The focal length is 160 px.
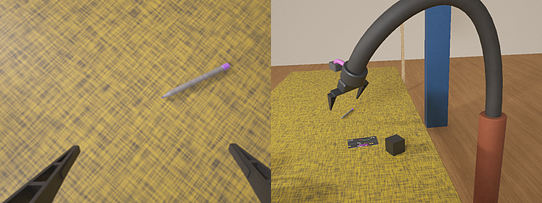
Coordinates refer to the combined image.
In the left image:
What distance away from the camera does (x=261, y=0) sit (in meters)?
0.205

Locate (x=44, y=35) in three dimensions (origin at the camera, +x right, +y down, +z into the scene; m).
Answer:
(-0.112, -0.082, 0.207)

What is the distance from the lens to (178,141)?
17.8 centimetres

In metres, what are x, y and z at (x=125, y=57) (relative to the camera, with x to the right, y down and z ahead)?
(-0.012, -0.055, 0.198)

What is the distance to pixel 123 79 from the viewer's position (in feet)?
0.635

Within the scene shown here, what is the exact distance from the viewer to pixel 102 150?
18.0cm

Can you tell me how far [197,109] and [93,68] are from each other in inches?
5.39

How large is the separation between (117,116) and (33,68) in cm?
11.6

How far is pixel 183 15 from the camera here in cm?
20.6

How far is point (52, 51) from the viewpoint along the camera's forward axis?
0.203m

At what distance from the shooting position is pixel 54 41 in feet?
0.673

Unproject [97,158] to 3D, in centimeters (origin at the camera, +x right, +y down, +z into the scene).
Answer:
(-4.2, 6.4, 17.9)

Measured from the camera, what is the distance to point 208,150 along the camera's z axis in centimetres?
17.5

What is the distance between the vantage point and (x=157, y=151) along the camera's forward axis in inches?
6.98

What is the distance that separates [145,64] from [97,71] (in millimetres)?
59

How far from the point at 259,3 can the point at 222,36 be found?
7.7 cm

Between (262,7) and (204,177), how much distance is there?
243 millimetres
